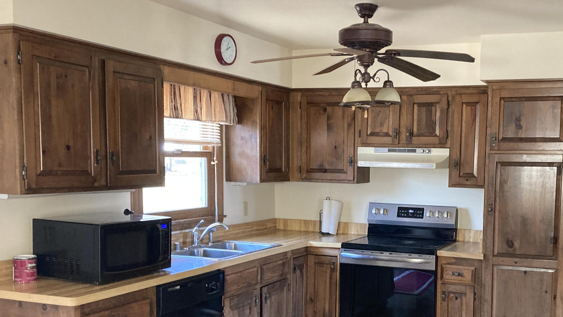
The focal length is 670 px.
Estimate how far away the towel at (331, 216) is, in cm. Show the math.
Edges: (328, 197), (322, 233)
Actual size ≈ 31.3 cm
Apparent size = √((328 − 322)² + (233 − 197)²) = 36 px
Distance = focal length × actual size / apparent size = 670 × 31.3 / 36 = 582.5 cm
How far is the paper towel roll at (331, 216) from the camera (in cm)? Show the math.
Edges: (328, 197), (322, 233)
Actual size ≈ 31.4 cm
Apparent size = √((328 − 322)² + (233 − 197)²) = 36 px
Distance = focal length × actual size / apparent size = 670 × 31.4 / 36 = 584.4 cm
